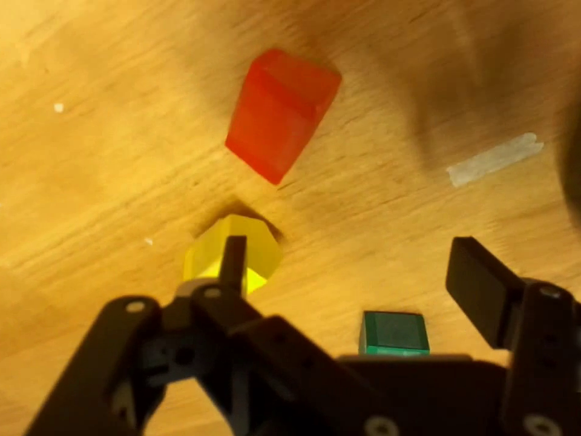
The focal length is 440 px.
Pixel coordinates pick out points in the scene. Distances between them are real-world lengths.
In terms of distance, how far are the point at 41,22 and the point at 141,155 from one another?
71 mm

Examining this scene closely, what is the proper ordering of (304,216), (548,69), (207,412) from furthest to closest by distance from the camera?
(207,412) → (304,216) → (548,69)

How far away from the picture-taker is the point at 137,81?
20.0cm

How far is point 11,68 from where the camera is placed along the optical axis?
20.0 centimetres

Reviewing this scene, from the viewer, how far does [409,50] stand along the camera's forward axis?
0.606ft

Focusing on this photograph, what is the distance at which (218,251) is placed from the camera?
22.2 centimetres

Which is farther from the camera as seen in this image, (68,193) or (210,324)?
(68,193)

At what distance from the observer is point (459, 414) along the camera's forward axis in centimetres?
8.2

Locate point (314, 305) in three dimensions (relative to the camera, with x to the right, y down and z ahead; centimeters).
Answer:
(1.5, 5.7, 28.9)

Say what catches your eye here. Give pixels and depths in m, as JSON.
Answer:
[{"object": "yellow block", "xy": [267, 246], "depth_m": 0.239}]

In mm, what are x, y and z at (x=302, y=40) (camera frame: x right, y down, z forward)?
(5, -74, 185)

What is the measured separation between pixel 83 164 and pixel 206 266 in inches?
3.36

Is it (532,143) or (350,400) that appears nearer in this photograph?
(350,400)

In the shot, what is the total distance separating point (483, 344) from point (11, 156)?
1.015 ft

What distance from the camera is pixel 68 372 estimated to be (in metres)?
0.086

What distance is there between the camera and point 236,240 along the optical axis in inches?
5.96

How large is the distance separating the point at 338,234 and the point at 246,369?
160 millimetres

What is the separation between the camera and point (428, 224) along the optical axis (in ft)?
0.790
